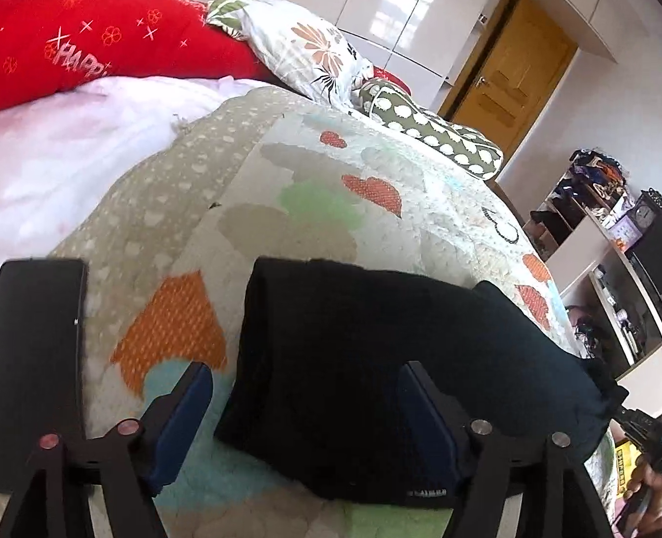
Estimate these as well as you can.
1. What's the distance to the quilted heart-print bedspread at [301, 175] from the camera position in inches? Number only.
13.8
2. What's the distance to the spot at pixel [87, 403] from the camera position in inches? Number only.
4.3
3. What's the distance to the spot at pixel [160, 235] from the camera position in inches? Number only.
8.2
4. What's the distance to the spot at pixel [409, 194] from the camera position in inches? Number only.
17.6
